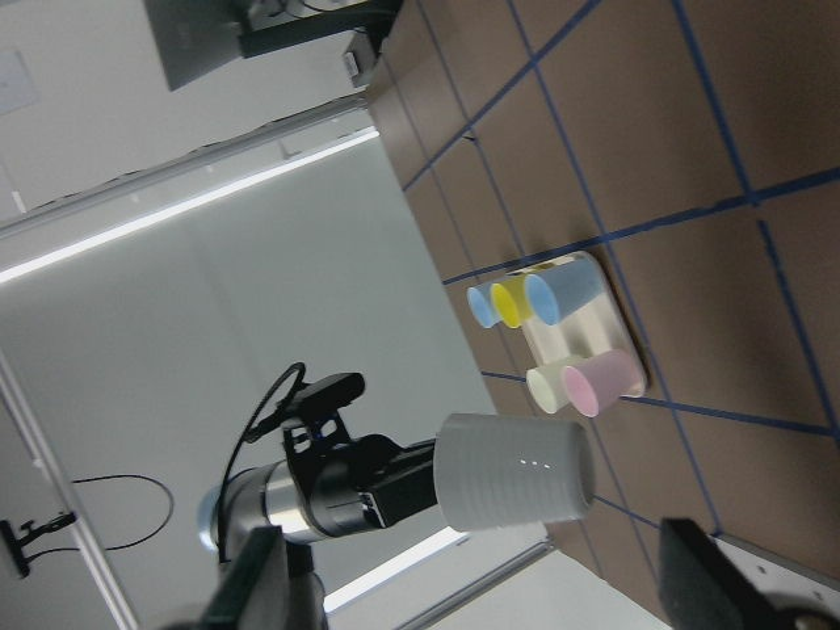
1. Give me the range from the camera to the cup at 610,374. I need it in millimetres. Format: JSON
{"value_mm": 815}
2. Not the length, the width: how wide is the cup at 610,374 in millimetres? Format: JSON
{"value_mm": 68}
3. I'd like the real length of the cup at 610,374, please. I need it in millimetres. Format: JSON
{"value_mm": 107}
